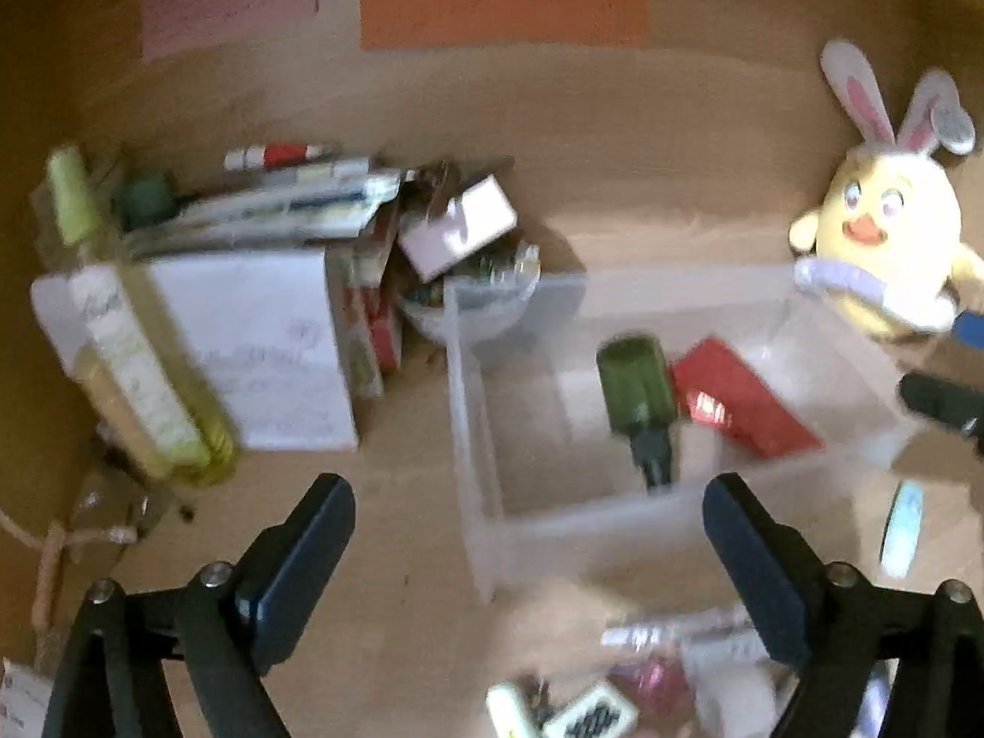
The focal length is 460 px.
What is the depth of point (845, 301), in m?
0.335
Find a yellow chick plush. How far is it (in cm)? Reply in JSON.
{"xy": [887, 223], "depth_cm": 29.0}
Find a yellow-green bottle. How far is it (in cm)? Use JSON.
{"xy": [180, 417], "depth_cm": 20.6}
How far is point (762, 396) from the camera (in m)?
0.278
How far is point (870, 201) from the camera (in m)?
0.303
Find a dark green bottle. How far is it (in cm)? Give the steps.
Position in the image: (636, 379)
Endpoints: (609, 418), (675, 404)
Apparent span = sqrt((675 - 609)^2 + (418 - 404)^2) = 67 px
True span ≈ 3.8 cm
Depth = focal length * true span / apparent span = 460 * 3.8 / 67 = 26.1 cm
